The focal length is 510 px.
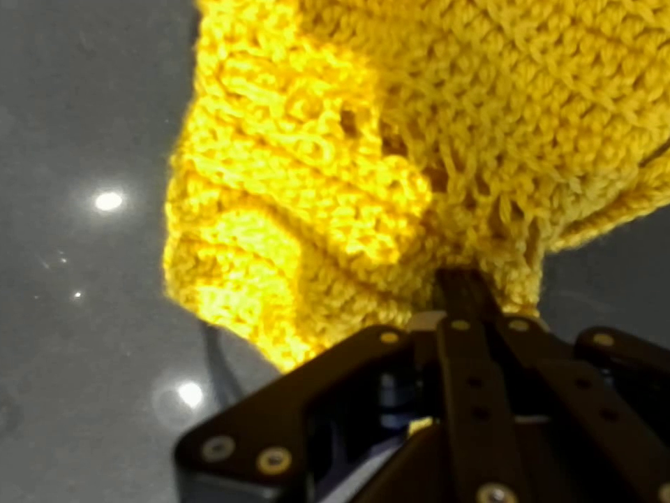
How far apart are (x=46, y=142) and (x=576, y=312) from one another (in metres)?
0.23

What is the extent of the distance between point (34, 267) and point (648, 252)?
262 millimetres

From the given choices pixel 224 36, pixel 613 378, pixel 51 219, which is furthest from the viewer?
pixel 51 219

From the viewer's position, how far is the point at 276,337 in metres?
0.18

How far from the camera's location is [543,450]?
0.282 ft

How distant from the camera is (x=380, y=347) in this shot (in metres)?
0.11

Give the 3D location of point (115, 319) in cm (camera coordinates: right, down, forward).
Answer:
(-10.1, 3.2, 24.5)

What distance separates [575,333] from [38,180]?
0.774ft

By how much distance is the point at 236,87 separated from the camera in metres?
0.17

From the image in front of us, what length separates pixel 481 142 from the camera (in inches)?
5.89

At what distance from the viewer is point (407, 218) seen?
0.514ft

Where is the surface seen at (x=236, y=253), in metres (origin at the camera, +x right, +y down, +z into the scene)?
(-0.034, 0.001, 0.180)

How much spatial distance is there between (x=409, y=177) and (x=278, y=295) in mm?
60

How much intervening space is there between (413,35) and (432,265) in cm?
7.0

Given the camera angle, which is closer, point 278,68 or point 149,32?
point 278,68

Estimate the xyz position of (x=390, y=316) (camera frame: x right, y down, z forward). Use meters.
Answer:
(0.018, 0.021, 0.161)

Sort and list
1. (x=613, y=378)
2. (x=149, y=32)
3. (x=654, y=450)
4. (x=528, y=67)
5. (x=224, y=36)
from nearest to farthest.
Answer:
1. (x=654, y=450)
2. (x=613, y=378)
3. (x=528, y=67)
4. (x=224, y=36)
5. (x=149, y=32)

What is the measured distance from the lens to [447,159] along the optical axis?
15.2cm

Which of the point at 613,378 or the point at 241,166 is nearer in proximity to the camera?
the point at 613,378

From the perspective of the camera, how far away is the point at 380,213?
0.16 metres

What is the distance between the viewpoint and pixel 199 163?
177mm

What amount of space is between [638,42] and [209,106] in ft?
0.43

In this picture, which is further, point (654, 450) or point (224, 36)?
point (224, 36)
